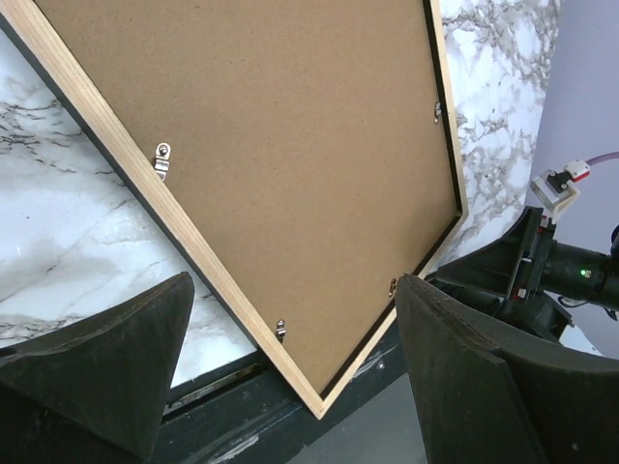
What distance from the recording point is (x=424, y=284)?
12.6 cm

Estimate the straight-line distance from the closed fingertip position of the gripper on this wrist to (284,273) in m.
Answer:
0.169

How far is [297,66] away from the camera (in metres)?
0.278

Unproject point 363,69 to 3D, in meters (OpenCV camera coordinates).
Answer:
(0.044, -0.145, 0.326)

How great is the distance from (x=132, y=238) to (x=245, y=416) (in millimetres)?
202

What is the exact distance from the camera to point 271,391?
1.186 feet

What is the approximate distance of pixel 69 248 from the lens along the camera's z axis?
0.214 m

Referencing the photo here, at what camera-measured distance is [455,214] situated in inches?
20.16

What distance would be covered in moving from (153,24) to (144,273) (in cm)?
14.9

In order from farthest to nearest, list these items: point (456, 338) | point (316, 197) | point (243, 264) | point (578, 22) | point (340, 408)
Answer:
point (578, 22) > point (340, 408) > point (316, 197) > point (243, 264) > point (456, 338)

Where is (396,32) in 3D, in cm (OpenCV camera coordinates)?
(7.7, -18.8, 34.5)

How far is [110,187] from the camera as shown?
0.726ft

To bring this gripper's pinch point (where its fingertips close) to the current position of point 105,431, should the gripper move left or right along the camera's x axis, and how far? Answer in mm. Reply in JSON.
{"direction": "left", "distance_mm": 40}

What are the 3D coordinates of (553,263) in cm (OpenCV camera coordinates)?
(25.8, 2.9, 40.1)

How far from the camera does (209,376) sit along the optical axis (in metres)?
0.306

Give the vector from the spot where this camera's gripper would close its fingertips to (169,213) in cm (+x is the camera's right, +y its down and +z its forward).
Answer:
(-8.0, -3.3, 7.9)

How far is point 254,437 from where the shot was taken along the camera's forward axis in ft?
1.170

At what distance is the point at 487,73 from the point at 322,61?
0.327 m

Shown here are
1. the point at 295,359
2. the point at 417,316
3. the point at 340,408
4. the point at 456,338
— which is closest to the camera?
the point at 456,338

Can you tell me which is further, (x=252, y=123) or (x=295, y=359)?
(x=295, y=359)

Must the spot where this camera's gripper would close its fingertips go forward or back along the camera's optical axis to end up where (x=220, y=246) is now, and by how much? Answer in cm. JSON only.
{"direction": "forward", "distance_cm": 11.9}

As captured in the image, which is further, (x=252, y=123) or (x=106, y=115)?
(x=252, y=123)

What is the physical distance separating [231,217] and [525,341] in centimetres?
21.7

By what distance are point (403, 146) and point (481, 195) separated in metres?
0.256

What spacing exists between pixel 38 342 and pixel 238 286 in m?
0.197

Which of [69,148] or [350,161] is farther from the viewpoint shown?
[350,161]

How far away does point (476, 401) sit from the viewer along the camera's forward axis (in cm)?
7.9
